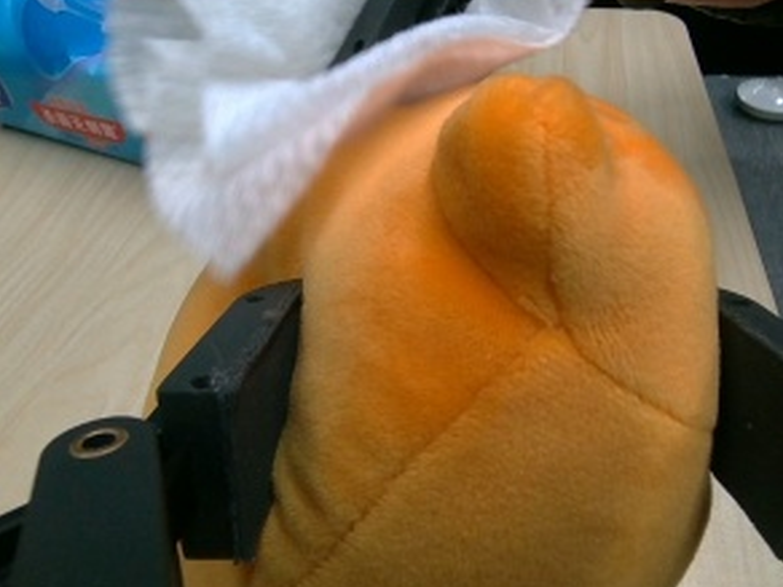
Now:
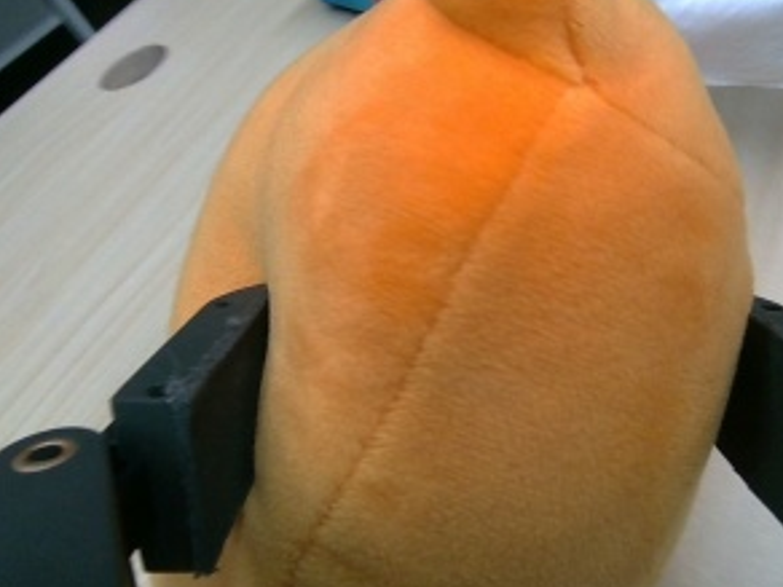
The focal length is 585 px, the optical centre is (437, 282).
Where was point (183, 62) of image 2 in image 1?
out of view
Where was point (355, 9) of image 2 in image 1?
[30, 131]
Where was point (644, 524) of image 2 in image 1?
out of view
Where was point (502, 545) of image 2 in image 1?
out of view
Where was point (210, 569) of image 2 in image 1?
on the gripper
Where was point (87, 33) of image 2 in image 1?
out of view
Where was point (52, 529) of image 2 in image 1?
on the gripper
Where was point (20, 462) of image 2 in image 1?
on the gripper
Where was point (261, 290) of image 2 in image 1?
on the gripper
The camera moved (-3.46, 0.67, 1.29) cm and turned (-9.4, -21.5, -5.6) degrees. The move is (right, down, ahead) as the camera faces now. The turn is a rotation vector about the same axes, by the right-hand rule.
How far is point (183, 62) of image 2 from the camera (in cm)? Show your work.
Match in image 1: out of view, so can't triangulate
Depth by eye ≈ 37.0 cm
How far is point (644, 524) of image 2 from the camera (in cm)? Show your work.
Match in image 1: out of view, so can't triangulate
Depth by eye ≈ 7.5 cm
